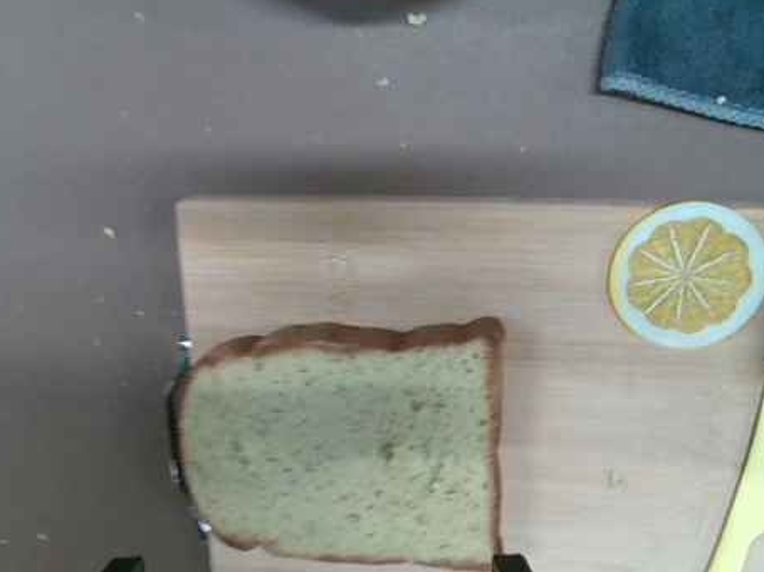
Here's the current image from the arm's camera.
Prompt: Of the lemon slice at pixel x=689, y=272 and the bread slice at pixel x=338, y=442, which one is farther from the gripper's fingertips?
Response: the lemon slice

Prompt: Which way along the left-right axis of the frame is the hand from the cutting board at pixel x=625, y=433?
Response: left

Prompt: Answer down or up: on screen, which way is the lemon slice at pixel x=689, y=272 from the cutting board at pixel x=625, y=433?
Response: up

